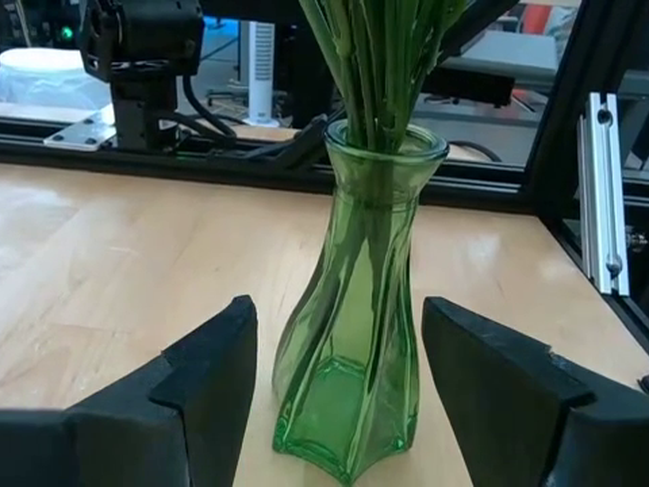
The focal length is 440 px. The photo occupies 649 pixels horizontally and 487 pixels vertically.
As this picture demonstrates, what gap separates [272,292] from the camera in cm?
26.6

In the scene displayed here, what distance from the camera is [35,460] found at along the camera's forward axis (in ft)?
0.113

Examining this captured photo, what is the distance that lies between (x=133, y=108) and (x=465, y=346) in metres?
0.363

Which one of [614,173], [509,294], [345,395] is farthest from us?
[614,173]

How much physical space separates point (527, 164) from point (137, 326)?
338 mm

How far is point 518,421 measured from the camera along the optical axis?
0.069m

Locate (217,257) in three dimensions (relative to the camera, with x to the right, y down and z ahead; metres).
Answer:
(-0.073, 0.010, 0.291)

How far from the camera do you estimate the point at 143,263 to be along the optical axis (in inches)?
10.89

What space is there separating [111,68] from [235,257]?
0.192 meters

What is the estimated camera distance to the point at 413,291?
28.1 centimetres

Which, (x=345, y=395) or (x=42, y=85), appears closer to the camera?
(x=345, y=395)

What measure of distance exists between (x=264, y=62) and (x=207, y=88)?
101.3 centimetres

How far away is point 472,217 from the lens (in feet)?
1.255

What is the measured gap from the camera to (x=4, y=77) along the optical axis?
5.916 ft

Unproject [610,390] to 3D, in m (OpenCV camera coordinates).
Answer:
(0.041, 0.021, 0.064)

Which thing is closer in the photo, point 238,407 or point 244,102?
point 238,407

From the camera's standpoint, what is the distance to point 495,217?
387 mm
